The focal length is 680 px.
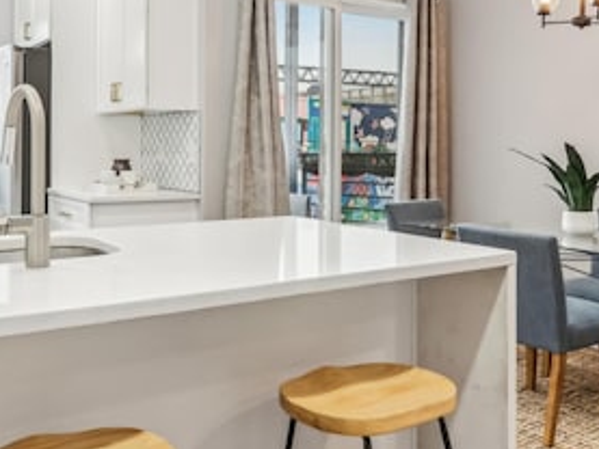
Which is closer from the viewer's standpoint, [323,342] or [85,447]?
[85,447]

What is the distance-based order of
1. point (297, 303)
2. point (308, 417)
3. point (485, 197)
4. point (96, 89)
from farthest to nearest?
point (485, 197) → point (96, 89) → point (297, 303) → point (308, 417)

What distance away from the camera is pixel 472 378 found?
1.91m

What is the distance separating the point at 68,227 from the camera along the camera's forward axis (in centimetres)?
382

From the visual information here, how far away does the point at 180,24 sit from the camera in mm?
3620

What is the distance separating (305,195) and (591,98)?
182cm

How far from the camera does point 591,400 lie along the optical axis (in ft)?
11.3

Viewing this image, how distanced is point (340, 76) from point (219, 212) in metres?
1.34

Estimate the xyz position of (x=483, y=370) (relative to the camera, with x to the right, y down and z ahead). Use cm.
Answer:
(47, 38, 188)

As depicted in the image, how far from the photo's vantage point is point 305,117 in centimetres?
444

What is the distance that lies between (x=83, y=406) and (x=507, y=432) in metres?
1.06

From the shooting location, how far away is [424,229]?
391 centimetres

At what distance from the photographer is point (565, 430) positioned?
10.1 ft

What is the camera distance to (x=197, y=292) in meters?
1.25

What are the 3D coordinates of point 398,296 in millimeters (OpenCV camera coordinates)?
(277, 200, 2009)

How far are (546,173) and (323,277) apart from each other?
11.4 ft

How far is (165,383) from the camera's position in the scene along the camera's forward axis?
1586 mm

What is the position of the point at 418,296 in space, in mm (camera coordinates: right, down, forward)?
(336, 202, 2034)

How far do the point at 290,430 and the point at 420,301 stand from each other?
0.60 m

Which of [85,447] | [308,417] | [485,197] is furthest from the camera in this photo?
[485,197]

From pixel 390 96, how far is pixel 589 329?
2.36m

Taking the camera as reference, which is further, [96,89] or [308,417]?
[96,89]
